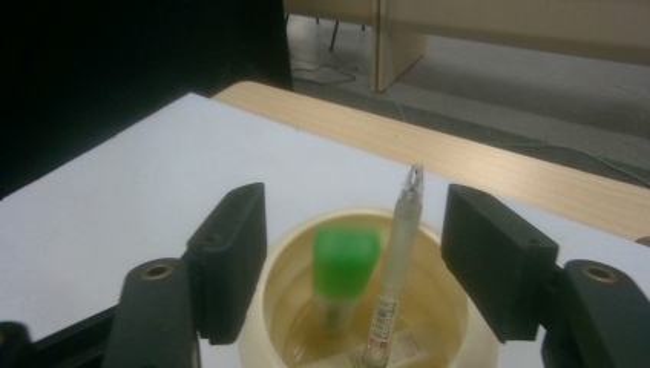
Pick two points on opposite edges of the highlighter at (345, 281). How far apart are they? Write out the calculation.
Real span: about 2.6 cm
Endpoints: (313, 281), (367, 281)
Apparent span = 367 - 313 = 54 px
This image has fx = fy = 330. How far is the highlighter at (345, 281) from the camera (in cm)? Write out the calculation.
Distance = focal length * real span / apparent span = 330 * 2.6 / 54 = 15.9 cm
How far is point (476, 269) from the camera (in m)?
0.082
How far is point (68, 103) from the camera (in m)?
0.570
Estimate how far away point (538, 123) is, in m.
1.565
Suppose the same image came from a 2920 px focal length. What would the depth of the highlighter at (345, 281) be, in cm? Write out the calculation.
Distance = focal length * real span / apparent span = 2920 * 2.6 / 54 = 140.6 cm
